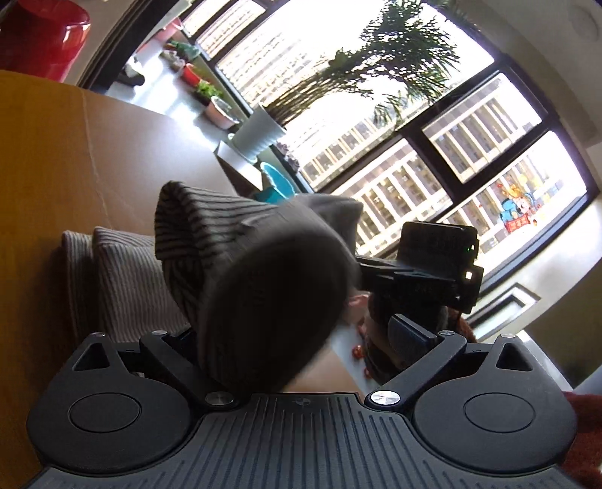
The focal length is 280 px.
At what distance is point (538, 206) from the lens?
1.579 m

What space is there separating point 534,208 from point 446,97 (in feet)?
3.566

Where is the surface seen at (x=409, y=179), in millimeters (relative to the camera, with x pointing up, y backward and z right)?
(510, -1953, 798)

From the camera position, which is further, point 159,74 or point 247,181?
point 159,74

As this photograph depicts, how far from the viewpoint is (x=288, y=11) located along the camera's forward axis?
208.4cm

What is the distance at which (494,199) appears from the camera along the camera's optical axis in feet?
5.653

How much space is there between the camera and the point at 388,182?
201.6 centimetres

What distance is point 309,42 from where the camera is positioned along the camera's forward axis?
2082 mm

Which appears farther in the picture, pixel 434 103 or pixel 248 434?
pixel 434 103

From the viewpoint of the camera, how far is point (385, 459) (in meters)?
0.041

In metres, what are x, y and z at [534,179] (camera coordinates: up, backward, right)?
(0.523, -1.558, 1.777)

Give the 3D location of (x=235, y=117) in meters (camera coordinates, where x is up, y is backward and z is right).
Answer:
(1.134, -2.214, -0.576)

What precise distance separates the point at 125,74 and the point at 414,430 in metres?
1.976

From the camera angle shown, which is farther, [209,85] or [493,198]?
[209,85]

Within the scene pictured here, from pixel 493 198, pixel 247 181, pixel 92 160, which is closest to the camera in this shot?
pixel 92 160

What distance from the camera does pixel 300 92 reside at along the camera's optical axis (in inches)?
72.68

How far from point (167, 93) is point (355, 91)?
142.4 cm

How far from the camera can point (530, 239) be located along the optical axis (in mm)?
1647

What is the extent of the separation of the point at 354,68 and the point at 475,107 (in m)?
0.967

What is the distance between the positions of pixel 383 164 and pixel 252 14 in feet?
7.381

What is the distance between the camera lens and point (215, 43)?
246.4 centimetres

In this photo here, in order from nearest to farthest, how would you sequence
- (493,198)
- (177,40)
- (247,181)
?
(247,181), (493,198), (177,40)

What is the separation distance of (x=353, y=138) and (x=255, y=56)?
1394 mm
